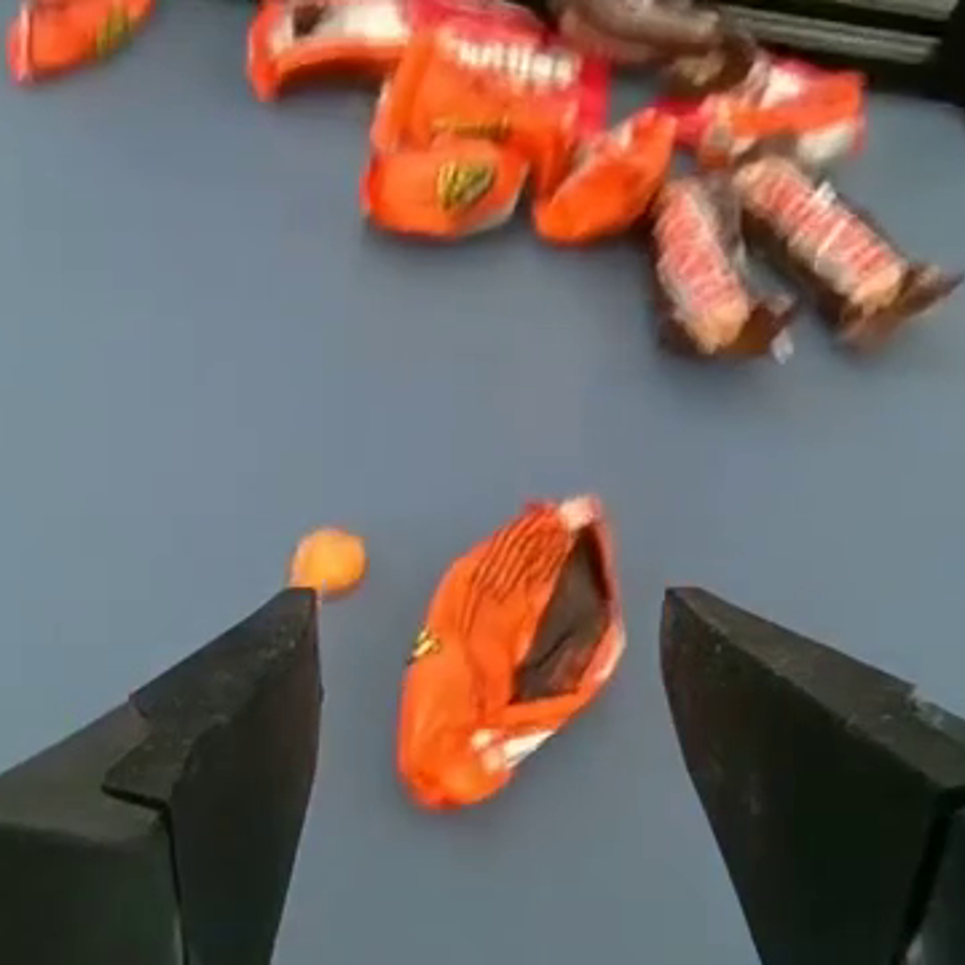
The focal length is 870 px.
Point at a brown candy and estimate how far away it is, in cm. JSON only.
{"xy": [880, 290], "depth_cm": 27.6}
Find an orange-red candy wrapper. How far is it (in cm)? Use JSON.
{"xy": [518, 652], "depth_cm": 18.2}
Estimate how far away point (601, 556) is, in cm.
19.8
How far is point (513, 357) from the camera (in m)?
0.261
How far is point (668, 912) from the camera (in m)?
0.170
